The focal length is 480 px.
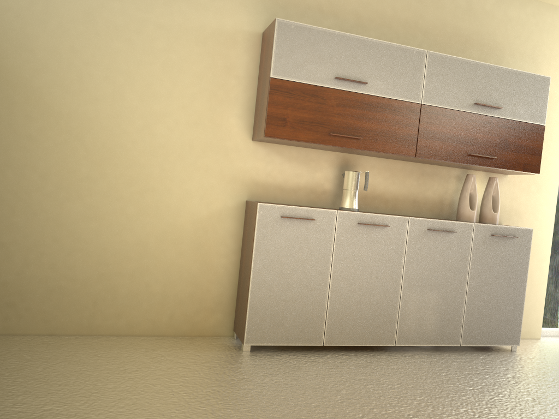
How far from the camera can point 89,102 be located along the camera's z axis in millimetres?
3201

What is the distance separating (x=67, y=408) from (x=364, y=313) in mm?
2044

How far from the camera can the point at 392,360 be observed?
11.2 ft

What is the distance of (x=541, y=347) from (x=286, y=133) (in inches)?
115

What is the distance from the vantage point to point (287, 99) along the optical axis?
3.24m

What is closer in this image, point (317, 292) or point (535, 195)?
point (317, 292)

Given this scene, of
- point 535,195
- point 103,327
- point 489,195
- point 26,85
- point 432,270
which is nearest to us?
point 26,85

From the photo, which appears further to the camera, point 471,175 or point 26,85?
point 471,175

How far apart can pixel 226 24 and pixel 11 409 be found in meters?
2.68

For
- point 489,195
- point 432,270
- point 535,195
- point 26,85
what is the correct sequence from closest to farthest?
point 26,85, point 432,270, point 489,195, point 535,195

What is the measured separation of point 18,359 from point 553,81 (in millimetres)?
4680

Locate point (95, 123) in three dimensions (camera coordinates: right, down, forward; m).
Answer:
(-1.22, -0.58, 3.22)

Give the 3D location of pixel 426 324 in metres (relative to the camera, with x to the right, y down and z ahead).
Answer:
(1.12, 0.87, 3.67)

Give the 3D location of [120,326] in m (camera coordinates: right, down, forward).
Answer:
(-1.09, 0.81, 3.34)

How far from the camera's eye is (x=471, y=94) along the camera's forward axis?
367cm

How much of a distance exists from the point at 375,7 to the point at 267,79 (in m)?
1.20

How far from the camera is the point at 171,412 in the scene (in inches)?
90.9

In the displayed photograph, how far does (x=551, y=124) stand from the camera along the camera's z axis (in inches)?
171

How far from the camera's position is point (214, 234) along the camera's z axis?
350 centimetres

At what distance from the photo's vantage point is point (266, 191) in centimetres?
359

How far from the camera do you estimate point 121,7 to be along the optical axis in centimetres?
322

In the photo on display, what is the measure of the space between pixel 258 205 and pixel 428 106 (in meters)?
1.48

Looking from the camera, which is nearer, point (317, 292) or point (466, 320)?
point (317, 292)
